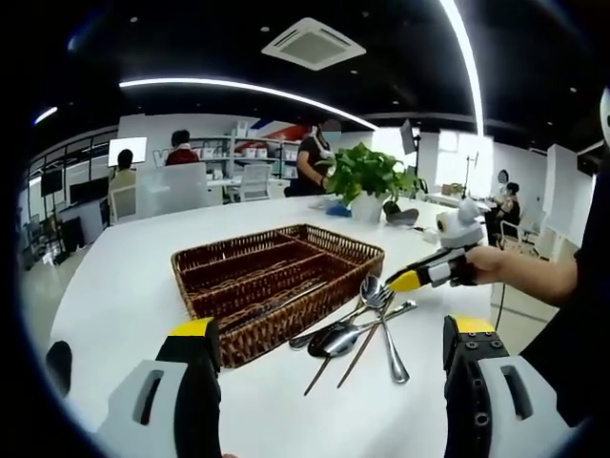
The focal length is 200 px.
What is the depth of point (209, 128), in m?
3.30
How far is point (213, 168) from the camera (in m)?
3.42
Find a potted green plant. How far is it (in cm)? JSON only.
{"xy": [365, 178], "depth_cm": 71.3}
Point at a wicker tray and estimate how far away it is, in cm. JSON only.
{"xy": [208, 272], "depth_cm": 29.2}
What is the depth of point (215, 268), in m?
0.30
